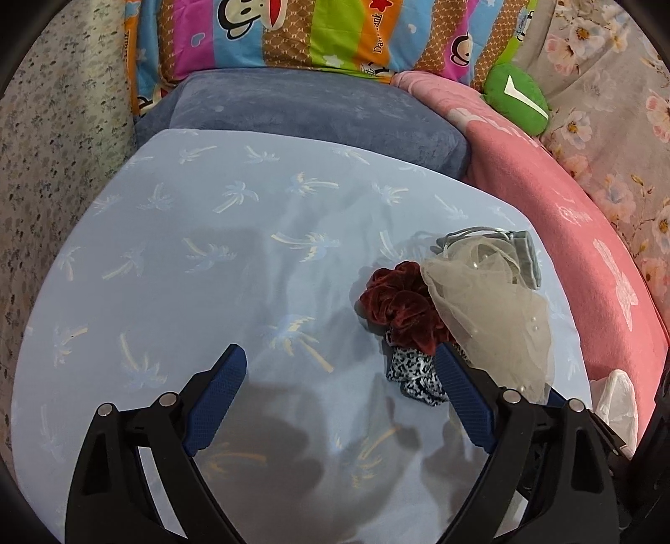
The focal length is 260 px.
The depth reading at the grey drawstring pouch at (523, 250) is 0.178 m.
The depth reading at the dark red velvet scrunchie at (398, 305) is 0.166 m.
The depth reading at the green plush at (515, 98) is 0.719 m.
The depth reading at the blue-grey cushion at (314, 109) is 0.412 m.
